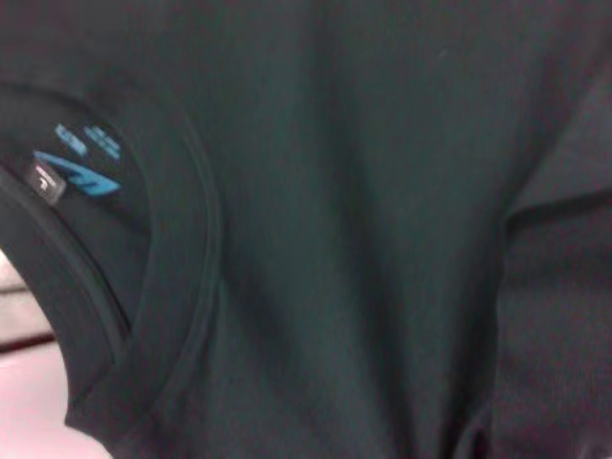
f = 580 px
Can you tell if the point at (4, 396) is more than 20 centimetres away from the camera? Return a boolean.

True

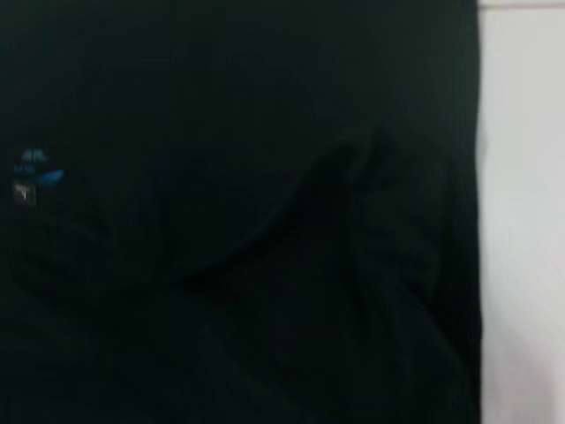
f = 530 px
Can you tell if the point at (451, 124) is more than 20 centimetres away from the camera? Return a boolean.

True

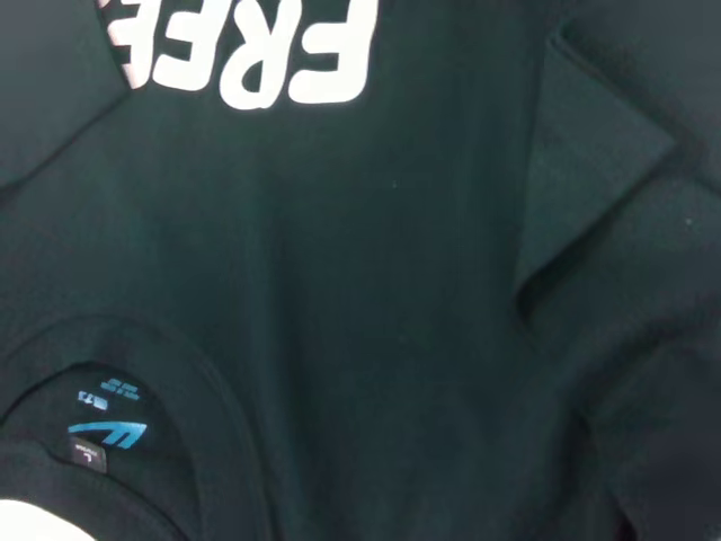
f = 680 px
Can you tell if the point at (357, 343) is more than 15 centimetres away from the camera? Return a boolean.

True

